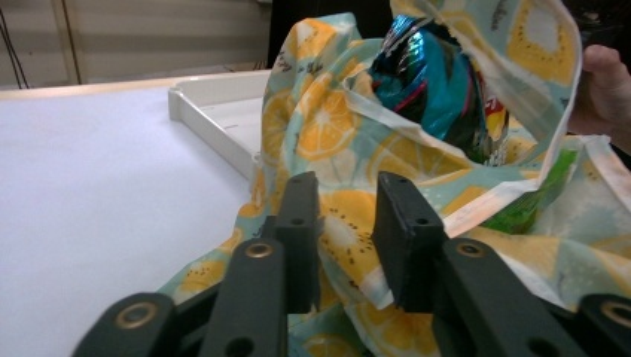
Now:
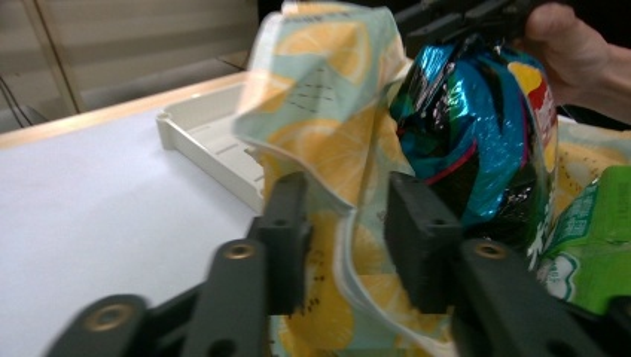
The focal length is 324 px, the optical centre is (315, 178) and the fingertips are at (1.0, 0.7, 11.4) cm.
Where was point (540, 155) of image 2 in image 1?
[482, 116]
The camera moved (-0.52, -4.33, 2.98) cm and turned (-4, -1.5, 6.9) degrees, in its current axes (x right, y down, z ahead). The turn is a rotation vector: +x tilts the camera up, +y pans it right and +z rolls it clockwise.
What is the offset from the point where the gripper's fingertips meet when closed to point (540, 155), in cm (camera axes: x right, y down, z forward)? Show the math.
In image 1: (482, 116)
Lens distortion: small
With the camera's turn undone = (482, 116) rotated by (4, 1.5, -6.9) degrees = (486, 70)
Shift in y = 70 − 155 = -85 px
Pixels from centre = 70 − 178 = -108 px
Depth = (focal length × move down − pixels from centre × move ahead) / shift = (324 × (-4.33) − (-108) × 2.98) / (-85) = (-1402.92 − (-321.84)) / (-85) = -1081.08 / (-85) = 12.7 cm
Right of the camera = (x − centre x) × depth / focal length = (540 − 315) × 12.7 / 324 = 8.8 cm
Down from the camera = (y − centre y) × depth / focal length = (155 − 178) × 12.7 / 324 = -0.9 cm
From the fingertips = (right, down, depth) − fingertips = (8.8, -0.9, 12.7) − (1.0, 0.7, 11.4) = (7.8, -1.6, 1.3) cm
Between the fingers? no
